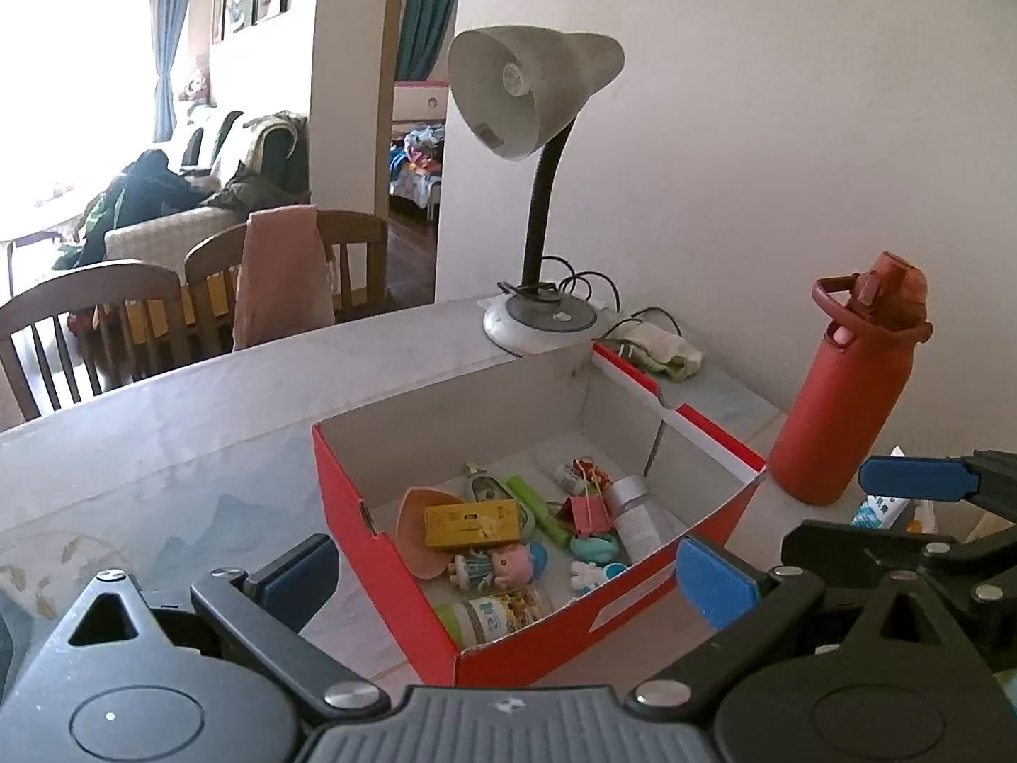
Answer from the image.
breadth of the yellow pack (millimeters): 35
the yellow pack span (millimeters): 74
